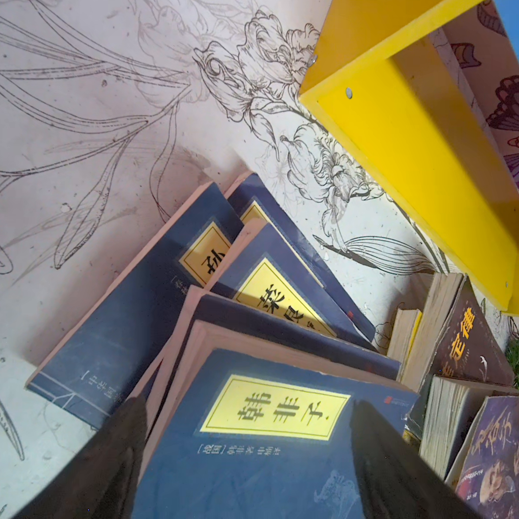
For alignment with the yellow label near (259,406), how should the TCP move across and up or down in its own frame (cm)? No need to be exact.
1 cm right, 4 cm down
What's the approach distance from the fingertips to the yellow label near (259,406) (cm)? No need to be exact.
4 cm
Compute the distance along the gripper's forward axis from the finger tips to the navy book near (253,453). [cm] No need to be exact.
3 cm
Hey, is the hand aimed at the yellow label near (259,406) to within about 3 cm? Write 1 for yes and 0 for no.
0
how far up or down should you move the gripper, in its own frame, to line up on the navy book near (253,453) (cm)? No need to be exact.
7 cm down
